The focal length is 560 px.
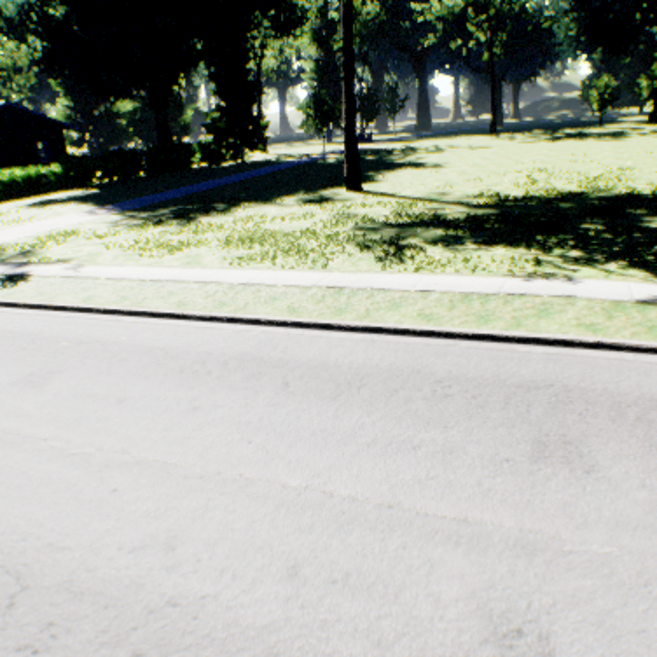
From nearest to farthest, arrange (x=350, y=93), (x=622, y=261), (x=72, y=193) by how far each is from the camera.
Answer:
(x=622, y=261) → (x=350, y=93) → (x=72, y=193)

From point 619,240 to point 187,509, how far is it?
42.9 ft

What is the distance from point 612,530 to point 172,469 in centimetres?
454

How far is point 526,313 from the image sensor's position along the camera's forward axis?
31.8 ft

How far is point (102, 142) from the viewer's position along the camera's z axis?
256 feet

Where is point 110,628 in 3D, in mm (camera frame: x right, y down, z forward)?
(-1697, 2345, 4395)

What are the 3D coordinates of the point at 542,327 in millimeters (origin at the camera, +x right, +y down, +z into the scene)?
(3490, -15, 9027)

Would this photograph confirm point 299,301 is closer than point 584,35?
Yes

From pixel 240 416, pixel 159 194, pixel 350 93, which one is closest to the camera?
pixel 240 416

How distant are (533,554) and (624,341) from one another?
188 inches

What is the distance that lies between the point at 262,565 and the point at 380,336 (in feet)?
17.6

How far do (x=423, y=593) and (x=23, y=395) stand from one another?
6940 millimetres

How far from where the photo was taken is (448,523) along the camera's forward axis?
5124 millimetres

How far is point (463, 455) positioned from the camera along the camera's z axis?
6.10 meters

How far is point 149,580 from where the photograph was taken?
4.82 meters

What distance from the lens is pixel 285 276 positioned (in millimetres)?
13429

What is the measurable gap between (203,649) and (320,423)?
3.23m

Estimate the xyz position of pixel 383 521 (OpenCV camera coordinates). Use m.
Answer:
(0.52, 1.81, 5.23)

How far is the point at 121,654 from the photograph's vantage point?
416 centimetres

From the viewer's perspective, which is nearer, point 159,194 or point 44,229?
point 44,229

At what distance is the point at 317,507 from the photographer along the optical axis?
551cm

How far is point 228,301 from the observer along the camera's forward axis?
11.9 meters

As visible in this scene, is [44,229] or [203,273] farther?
[44,229]
